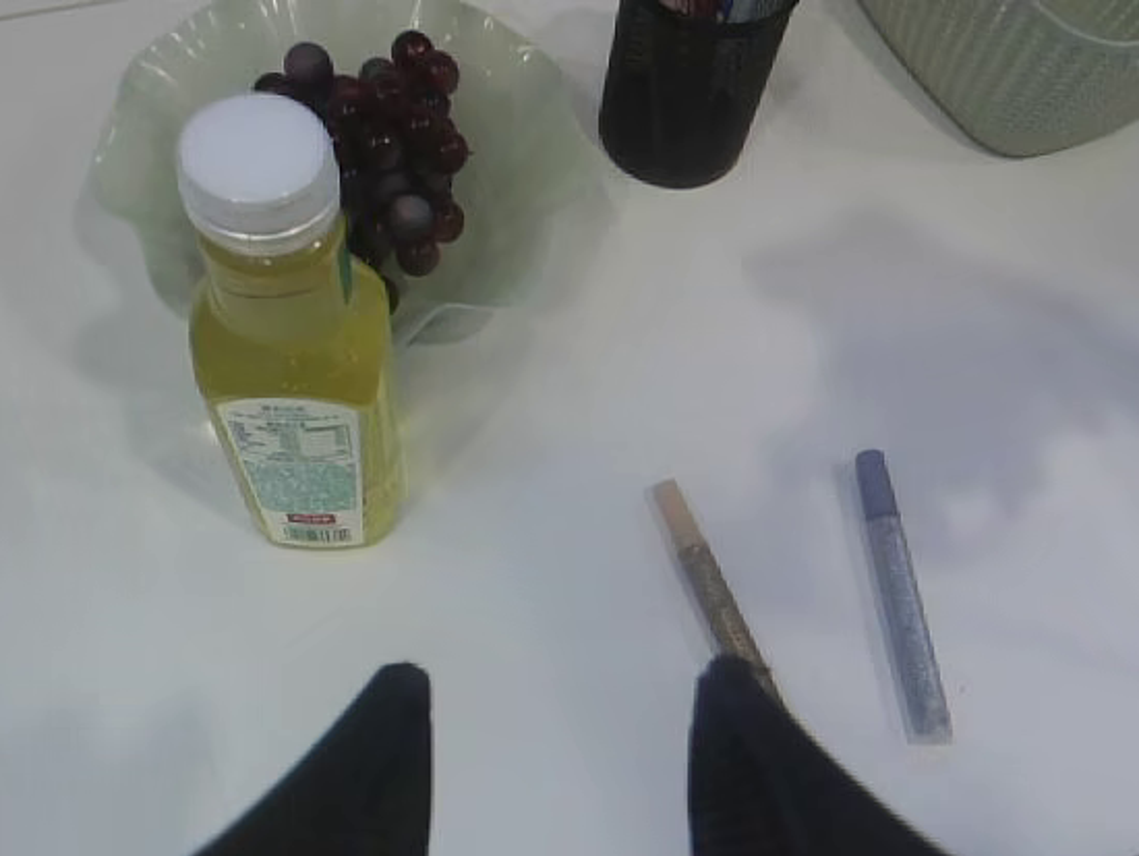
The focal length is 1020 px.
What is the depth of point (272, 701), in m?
0.40
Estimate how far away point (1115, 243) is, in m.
0.55
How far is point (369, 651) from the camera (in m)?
0.41
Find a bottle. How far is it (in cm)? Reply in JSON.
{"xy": [290, 316], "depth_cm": 29.6}
